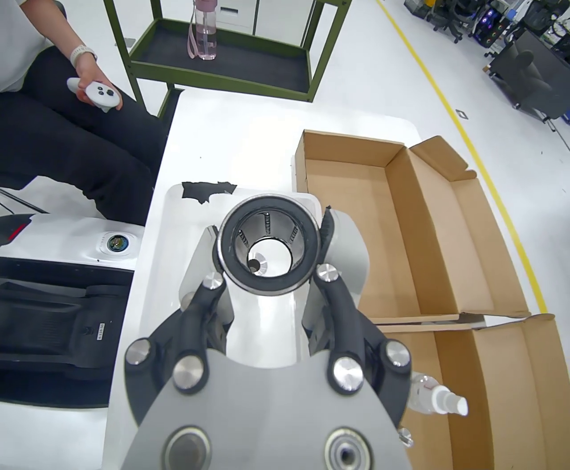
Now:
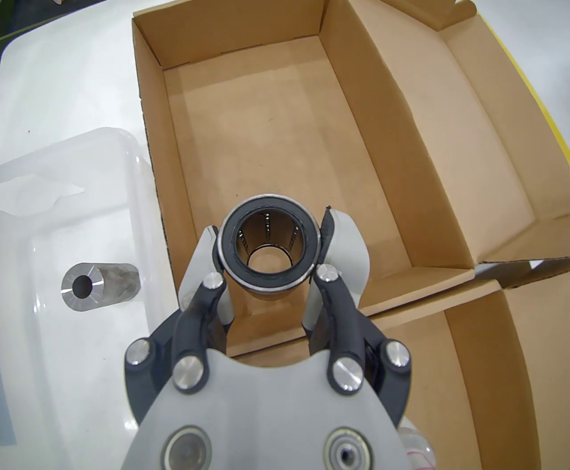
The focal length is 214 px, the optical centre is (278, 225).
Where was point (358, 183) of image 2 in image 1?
[396, 257]
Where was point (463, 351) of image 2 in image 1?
[445, 375]
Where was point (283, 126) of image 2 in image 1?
[359, 212]
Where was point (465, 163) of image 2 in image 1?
[457, 262]
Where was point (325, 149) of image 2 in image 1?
[380, 232]
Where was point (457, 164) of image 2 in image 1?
[453, 261]
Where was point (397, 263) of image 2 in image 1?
[412, 310]
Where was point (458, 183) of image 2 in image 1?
[453, 271]
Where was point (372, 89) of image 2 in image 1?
[414, 210]
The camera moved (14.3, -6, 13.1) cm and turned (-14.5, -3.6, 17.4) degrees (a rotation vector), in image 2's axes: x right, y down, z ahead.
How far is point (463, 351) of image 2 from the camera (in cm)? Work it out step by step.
Same point in image 1: (445, 375)
Lens distortion: too large to triangulate
Estimated depth ≈ 18.7 cm
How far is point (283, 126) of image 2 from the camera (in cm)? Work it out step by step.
Same point in image 1: (359, 212)
Lens distortion: small
Corrected for the turn = (359, 212) rotated by (14.5, 3.6, -17.4) degrees = (363, 127)
Shift in x = 363 − 283 = 80 px
Pixels from centre = 363 − 278 = 85 px
Depth = (focal length × move right − pixels from centre × move ahead) / shift = (214 × 14.3 − 85 × 13.1) / 80 = (3060.2 − 1113.5) / 80 = 1946.7 / 80 = 24.3 cm
